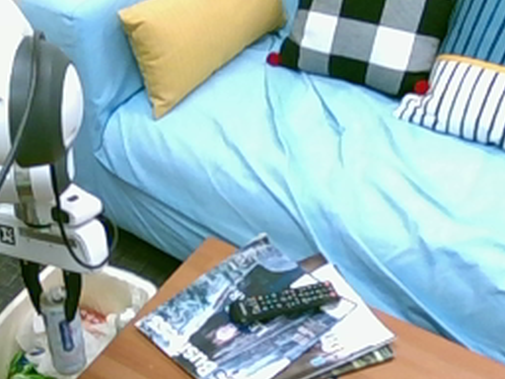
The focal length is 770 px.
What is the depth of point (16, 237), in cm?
117.6
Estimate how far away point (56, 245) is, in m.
1.14
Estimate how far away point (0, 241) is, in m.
1.20
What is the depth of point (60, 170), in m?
0.99
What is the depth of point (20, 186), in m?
0.99
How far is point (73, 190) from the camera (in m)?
1.13
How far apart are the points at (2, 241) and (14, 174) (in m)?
0.24
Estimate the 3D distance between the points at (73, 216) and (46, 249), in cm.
9.9
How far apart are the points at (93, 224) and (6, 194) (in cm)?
15.4
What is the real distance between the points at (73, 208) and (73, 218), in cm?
1.6
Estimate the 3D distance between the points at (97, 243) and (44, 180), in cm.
15.7
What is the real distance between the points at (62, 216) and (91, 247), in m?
0.06
